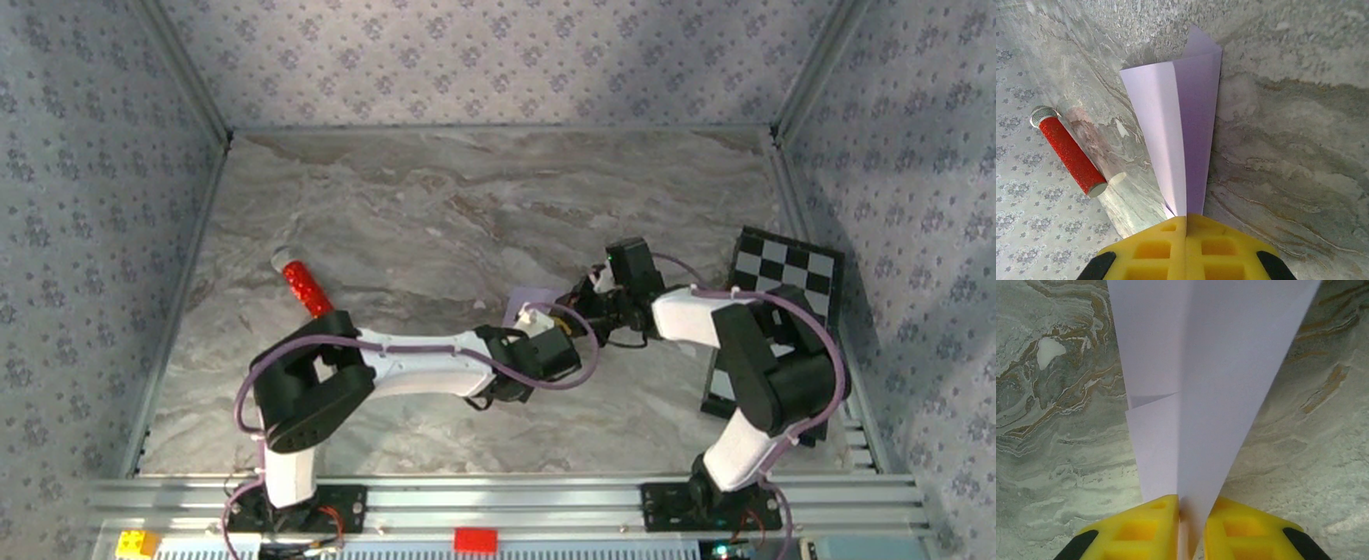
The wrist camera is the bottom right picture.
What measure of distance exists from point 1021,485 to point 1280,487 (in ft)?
0.490

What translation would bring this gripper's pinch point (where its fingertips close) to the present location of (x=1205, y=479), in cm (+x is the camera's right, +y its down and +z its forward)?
(0.7, -1.0, 0.4)

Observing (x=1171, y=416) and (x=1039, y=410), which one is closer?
(x=1171, y=416)

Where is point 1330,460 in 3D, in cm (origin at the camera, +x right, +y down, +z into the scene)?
(6.0, 1.6, 9.3)

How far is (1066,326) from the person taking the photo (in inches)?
5.23

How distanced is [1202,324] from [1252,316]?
0.072ft

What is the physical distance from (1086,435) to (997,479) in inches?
2.99

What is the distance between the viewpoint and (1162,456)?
0.110m

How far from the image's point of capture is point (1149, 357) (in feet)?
0.374

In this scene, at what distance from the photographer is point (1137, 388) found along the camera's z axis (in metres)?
0.117

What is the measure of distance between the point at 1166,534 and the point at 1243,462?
53mm

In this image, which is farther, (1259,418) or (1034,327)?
(1034,327)

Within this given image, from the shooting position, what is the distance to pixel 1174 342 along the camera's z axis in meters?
0.109

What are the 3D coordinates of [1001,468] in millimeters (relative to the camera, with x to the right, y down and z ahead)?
(-118, 31, 146)

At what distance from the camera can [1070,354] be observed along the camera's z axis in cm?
13.2

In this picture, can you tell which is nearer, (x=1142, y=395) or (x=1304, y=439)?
(x=1304, y=439)

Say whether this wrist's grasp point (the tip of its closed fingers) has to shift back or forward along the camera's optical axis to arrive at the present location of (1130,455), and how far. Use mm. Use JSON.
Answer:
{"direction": "forward", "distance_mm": 26}

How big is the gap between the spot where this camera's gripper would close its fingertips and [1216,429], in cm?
3.5

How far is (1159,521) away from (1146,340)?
0.280ft

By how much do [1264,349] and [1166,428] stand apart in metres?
0.057

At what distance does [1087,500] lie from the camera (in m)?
0.127

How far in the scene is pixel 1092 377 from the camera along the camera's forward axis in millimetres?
127

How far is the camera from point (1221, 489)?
105mm

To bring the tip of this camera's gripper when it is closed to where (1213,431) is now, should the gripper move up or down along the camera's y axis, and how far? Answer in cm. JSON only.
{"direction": "up", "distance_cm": 3.0}

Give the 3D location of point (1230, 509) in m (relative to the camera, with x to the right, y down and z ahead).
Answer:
(0.015, 0.029, 0.075)
